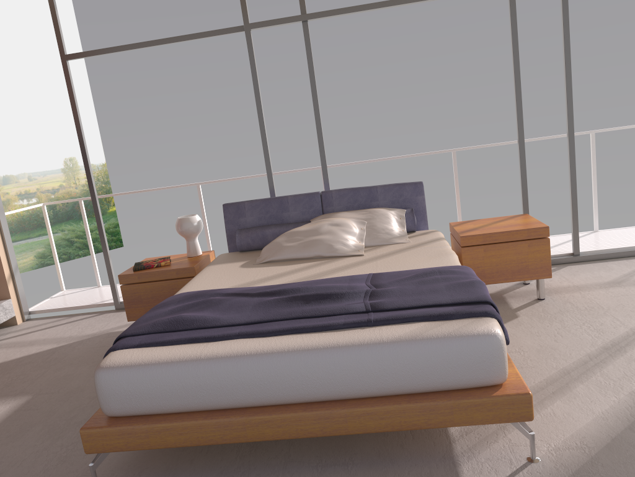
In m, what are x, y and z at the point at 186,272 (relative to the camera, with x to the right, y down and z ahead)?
(-1.01, 0.27, 4.25)

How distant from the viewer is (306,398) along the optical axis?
2.37 m

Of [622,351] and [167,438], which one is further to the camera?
[622,351]

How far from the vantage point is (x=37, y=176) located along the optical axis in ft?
69.7

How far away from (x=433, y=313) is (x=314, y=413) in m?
0.68

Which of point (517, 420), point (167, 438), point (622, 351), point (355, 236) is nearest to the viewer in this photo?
point (517, 420)

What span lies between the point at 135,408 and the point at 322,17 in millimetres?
3528

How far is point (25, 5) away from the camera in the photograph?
2070 centimetres

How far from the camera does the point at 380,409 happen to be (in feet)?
7.54

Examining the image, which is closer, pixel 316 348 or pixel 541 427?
pixel 316 348

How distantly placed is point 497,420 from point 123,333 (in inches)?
71.7

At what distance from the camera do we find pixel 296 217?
4567 mm

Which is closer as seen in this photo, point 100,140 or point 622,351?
point 622,351

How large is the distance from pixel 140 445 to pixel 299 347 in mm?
841

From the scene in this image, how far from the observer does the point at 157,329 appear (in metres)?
2.77

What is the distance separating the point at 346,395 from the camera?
2.35 meters

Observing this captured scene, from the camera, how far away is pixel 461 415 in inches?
89.4

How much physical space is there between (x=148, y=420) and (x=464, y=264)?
251cm

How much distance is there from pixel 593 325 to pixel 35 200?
860 inches

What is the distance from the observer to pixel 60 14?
70.9 feet

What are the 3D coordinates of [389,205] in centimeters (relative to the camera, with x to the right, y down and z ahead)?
(58, -27, 448)

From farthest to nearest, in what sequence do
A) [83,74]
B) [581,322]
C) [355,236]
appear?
[83,74], [355,236], [581,322]

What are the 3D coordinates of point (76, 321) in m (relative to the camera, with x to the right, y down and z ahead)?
(-2.29, 0.79, 5.24)
